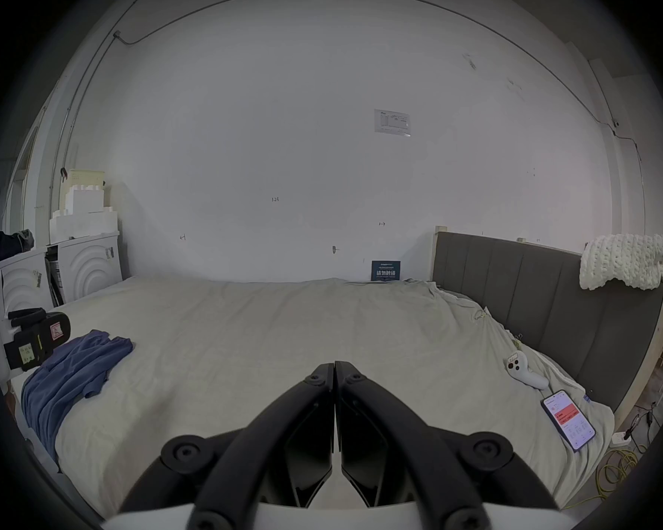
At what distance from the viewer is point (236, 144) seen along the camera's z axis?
3.458 feet

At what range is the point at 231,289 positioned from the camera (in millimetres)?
988

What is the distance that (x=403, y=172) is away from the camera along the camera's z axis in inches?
44.21

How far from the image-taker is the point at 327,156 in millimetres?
1097

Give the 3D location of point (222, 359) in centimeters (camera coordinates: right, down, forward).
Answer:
(-27.2, 23.1, 44.7)

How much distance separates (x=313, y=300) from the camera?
0.857m

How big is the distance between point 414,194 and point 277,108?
96.7 centimetres

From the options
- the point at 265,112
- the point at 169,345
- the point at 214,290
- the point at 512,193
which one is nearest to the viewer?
the point at 169,345

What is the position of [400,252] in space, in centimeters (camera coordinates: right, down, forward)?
(41.0, -7.7, 121.2)

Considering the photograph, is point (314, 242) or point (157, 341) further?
point (314, 242)

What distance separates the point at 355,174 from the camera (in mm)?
1123

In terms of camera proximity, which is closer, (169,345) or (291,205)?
(169,345)

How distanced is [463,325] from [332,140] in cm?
111.7

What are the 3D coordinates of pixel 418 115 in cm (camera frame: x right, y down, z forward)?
(53.2, -94.4, 104.4)

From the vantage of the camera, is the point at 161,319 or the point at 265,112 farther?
the point at 265,112

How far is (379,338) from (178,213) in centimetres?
136.5

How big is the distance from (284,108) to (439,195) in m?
1.071

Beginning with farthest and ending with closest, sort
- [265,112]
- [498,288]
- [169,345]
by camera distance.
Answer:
[265,112] > [498,288] > [169,345]

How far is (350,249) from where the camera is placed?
3.940 feet

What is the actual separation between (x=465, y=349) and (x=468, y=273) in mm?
426

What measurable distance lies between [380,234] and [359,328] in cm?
70.5

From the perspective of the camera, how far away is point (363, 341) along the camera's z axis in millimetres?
551

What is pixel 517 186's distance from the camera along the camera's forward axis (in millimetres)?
1127
